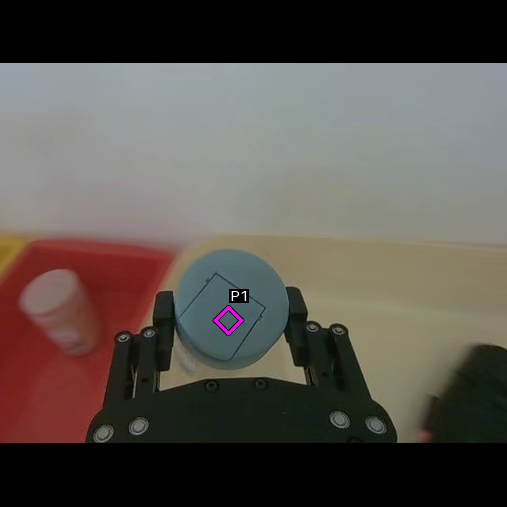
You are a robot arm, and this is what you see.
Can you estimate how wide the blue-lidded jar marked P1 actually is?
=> About 5.0 centimeters across.
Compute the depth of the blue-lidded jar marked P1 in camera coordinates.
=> Close to 15.2 centimeters.
